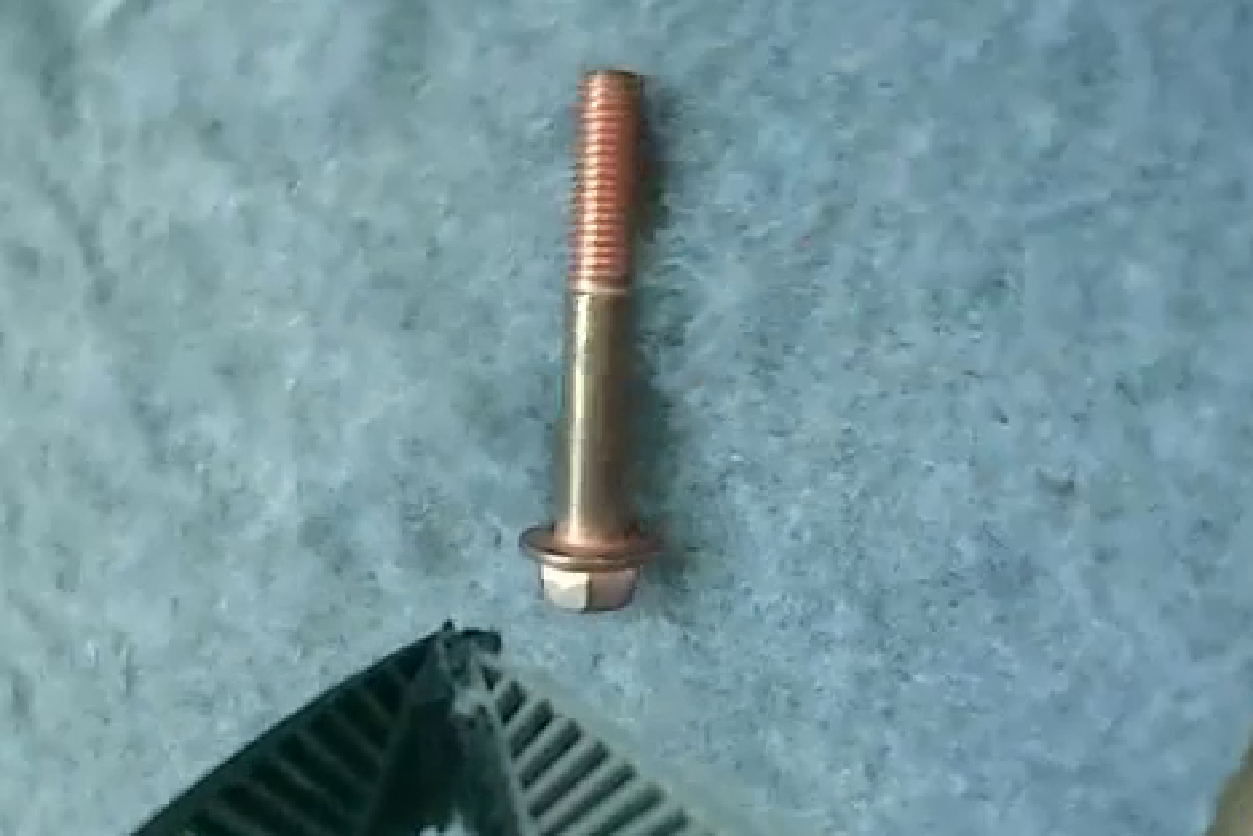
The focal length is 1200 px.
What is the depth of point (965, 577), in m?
0.175
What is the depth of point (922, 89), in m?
0.157
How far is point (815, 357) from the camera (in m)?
0.171
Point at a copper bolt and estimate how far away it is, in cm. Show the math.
Position in the image: (587, 355)
Opposite edges: (589, 73), (589, 609)
Apparent size = 609 - 73 = 536 px
Actual size ~ 7.5 cm
Distance from the camera = focal length * actual size / apparent size = 1200 * 7.5 / 536 = 16.8 cm
